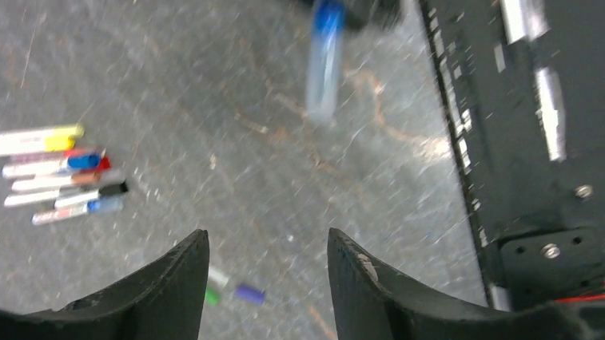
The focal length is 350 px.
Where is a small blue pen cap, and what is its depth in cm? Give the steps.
Position in the image: (332, 21)
Edges: (313, 16), (343, 18)
Apparent size = sqrt((343 - 313)^2 + (18 - 16)^2) = 30 px
Real size ≈ 1.2 cm
Depth = focal length * real size / apparent size = 350 * 1.2 / 30 = 14.0 cm
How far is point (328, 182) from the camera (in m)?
0.322
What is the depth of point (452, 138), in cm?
28.5
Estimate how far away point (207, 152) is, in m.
0.342
